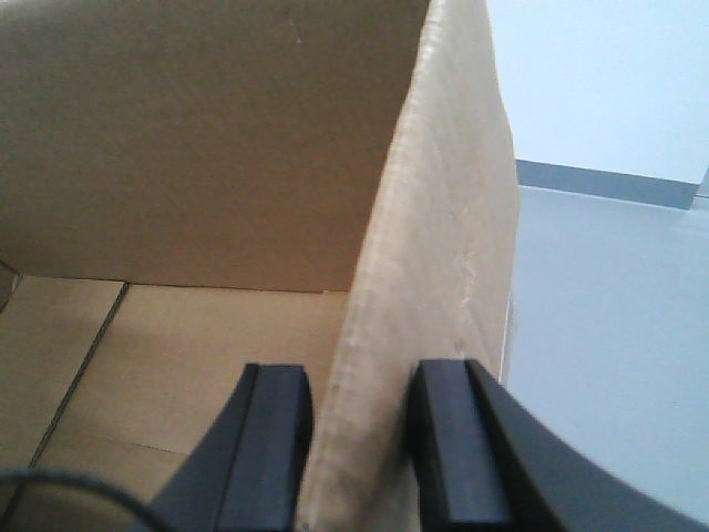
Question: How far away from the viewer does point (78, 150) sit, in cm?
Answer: Approx. 29.3 centimetres

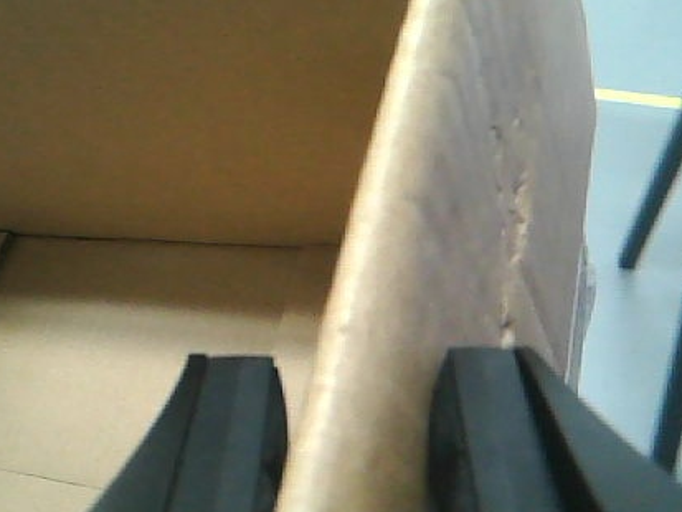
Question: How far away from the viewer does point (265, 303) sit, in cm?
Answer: Approx. 35.5 centimetres

